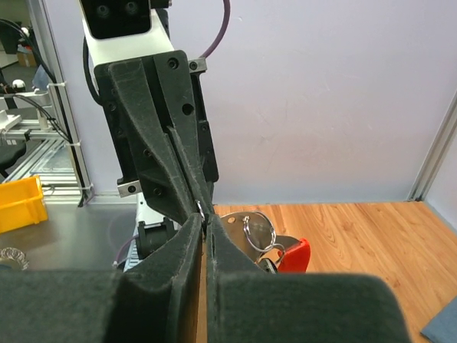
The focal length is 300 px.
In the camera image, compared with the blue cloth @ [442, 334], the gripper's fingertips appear higher.
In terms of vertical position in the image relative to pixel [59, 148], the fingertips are further down.
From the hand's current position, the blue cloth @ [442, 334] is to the right.
